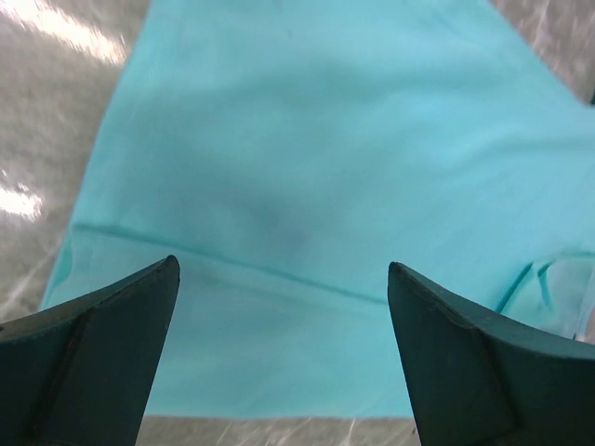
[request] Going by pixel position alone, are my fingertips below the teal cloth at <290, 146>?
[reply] yes
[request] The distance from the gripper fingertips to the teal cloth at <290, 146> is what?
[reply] 3.8 in
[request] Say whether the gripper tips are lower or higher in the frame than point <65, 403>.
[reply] higher
